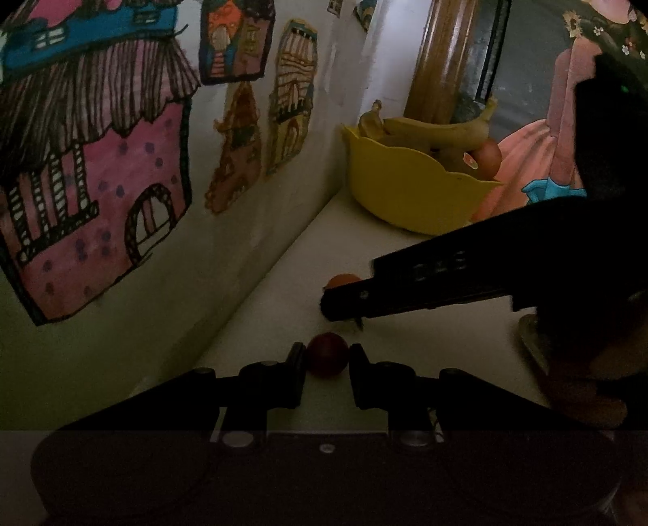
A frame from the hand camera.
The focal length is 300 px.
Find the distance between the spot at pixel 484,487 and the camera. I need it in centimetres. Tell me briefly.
Seen from the camera, the spot at pixel 484,487 lies at a depth of 4.0 centimetres.
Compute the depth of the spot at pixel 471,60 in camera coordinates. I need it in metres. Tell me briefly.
From where the picture was taken, the spot at pixel 471,60 is about 0.487 metres away.
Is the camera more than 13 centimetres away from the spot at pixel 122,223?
No
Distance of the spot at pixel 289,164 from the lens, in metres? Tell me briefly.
In camera coordinates, the spot at pixel 289,164 has a depth of 0.204 metres.
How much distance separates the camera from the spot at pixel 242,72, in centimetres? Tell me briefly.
The estimated depth of the spot at pixel 242,72 from the camera is 10.3 centimetres.
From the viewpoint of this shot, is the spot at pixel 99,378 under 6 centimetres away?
No
